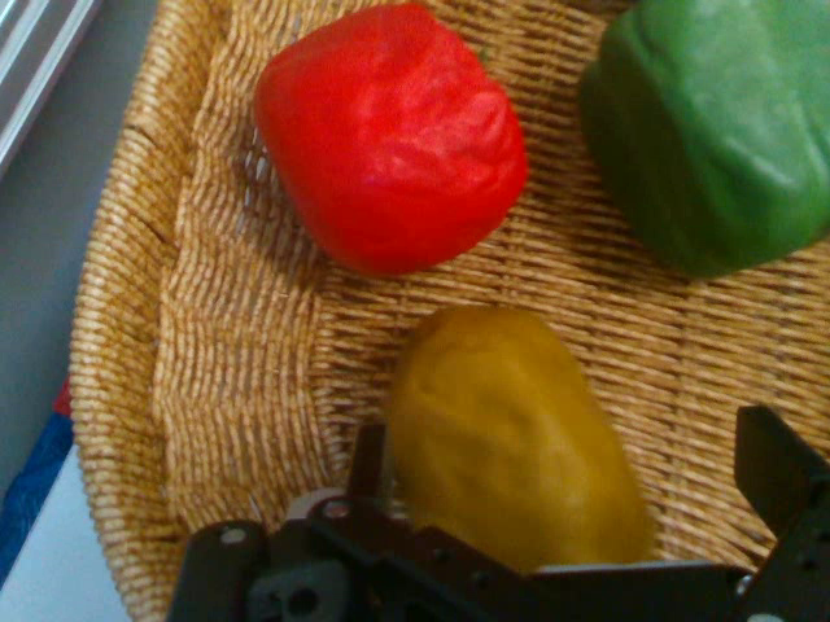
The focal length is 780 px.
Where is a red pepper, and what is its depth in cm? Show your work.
Position in the image: (393, 136)
Edges: (288, 191), (500, 86)
Apparent span = √((500 - 288)² + (191 - 86)²) = 237 px
True span ≈ 6.4 cm
Depth = focal length · true span / apparent span = 780 · 6.4 / 237 = 21.1 cm
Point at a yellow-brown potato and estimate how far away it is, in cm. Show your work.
Position in the image: (511, 460)
Edges: (402, 491), (601, 411)
Apparent span = √((601 - 402)² + (491 - 411)²) = 214 px
True span ≈ 5.5 cm
Depth = focal length · true span / apparent span = 780 · 5.5 / 214 = 20.0 cm
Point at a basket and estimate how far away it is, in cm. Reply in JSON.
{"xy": [235, 355], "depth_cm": 23.7}
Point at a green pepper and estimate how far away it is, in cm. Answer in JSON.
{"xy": [704, 96], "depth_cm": 20.5}
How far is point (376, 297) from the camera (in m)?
0.26
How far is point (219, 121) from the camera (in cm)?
23.3
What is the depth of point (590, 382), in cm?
24.9
